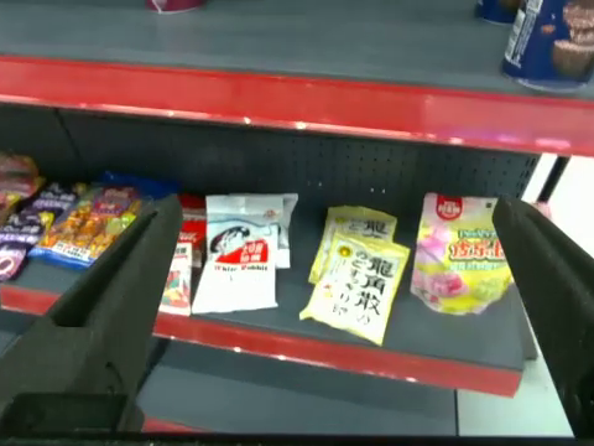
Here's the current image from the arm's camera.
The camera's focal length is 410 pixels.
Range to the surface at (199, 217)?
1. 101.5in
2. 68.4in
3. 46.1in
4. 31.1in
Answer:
4
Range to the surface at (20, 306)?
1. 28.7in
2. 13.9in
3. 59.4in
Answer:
1
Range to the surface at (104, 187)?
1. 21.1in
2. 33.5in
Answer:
2
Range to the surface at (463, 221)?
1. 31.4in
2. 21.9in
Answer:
2
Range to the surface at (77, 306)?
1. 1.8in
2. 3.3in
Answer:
2
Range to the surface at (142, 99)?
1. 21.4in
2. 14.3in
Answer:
2
